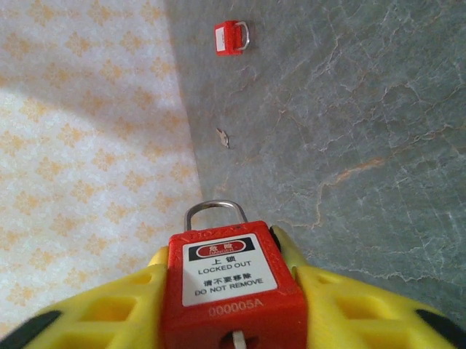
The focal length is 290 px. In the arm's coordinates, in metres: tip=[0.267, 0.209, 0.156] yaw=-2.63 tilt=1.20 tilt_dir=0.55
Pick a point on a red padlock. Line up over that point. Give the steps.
Red padlock: pixel (228, 32)
Going straight down, the gripper lands: right of the picture
Offset right in the picture ≈ -0.302 m
Offset up in the picture ≈ 0.064 m
Picture right, in the arm's axes = (cos(yaw), sin(yaw)) = (cos(-2.63), sin(-2.63)) = (-0.872, -0.490)
Picture up, in the arm's axes = (-sin(yaw), cos(yaw)) = (0.490, -0.872)
Move = offset right · picture right + offset up · picture up = -0.302 · (-0.872, -0.490) + 0.064 · (0.490, -0.872) = (0.295, 0.092) m
Target = tip + move = (0.267, 0.209) + (0.295, 0.092) = (0.562, 0.301) m
Length of the move = √(0.295² + 0.092²) = 0.309 m
Lined up before the move (within 0.02 m)? 0.309 ≥ 0.02, so no
